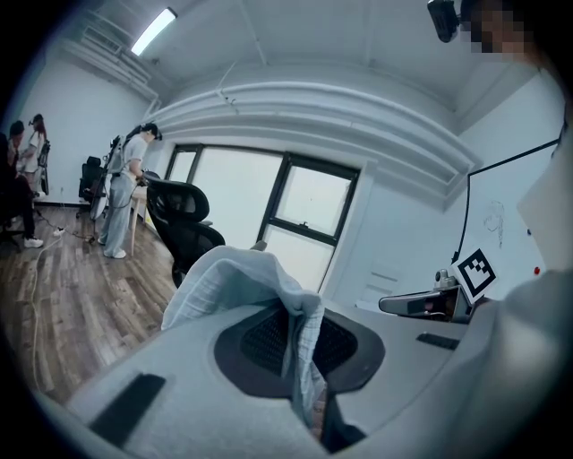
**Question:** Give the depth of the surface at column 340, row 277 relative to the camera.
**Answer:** roughly 122.2 cm

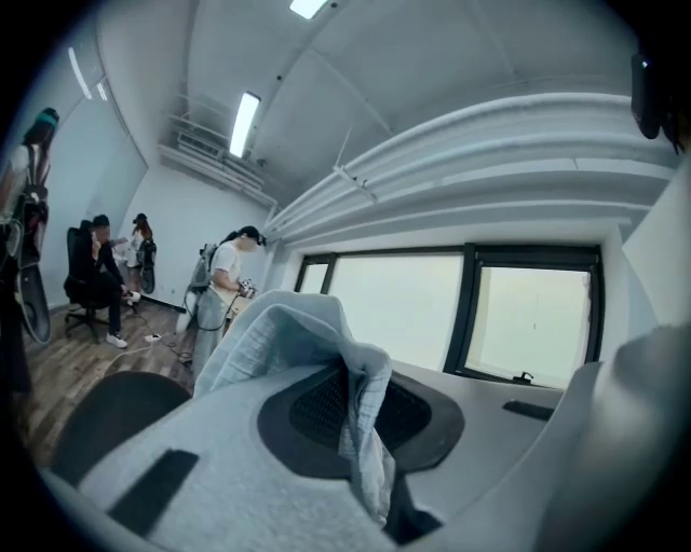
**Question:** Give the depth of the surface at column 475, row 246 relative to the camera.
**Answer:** roughly 98.0 cm

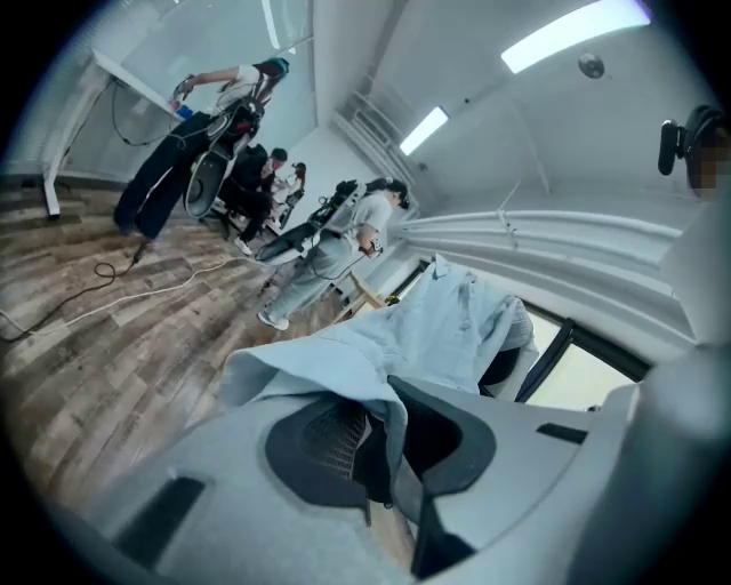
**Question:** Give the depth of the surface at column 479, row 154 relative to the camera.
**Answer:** roughly 186.5 cm

